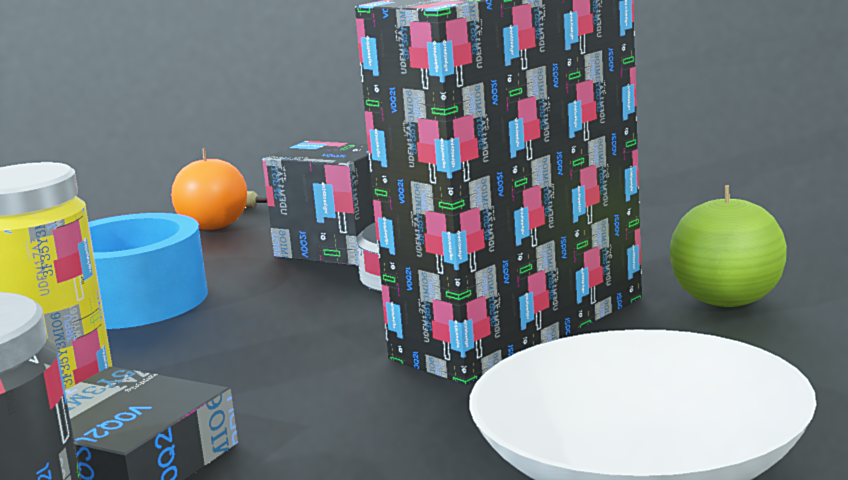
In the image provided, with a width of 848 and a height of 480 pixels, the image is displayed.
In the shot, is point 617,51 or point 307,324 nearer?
point 617,51

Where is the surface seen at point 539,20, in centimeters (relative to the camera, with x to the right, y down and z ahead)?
(6.2, -11.8, 67.7)

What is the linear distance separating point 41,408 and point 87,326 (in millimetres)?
163

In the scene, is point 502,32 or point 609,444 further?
point 502,32

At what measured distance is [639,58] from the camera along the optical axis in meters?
1.61

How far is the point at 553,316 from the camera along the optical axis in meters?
0.73

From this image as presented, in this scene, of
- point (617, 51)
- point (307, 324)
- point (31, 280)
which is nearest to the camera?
point (31, 280)

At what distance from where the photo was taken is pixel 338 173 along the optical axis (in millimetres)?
877

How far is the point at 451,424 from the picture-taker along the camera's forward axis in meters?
0.64

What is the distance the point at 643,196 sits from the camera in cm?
100.5

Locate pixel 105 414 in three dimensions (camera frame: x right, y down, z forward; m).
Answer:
(-0.154, 0.084, 0.608)

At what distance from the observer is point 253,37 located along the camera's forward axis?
2.09 metres

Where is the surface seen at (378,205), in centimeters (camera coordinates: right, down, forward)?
(-2.5, -1.9, 69.5)

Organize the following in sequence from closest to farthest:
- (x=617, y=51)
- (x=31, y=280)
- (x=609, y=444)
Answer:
(x=609, y=444)
(x=31, y=280)
(x=617, y=51)

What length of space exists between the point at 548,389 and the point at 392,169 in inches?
5.79

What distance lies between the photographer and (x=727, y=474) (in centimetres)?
50.7

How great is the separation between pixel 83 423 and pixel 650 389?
27.8 centimetres

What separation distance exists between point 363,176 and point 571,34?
23.7cm

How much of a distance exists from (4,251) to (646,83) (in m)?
0.96

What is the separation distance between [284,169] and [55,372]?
406mm

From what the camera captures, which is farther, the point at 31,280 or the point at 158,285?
the point at 158,285

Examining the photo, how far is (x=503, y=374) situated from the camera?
0.61 metres

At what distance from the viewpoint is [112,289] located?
2.637 ft
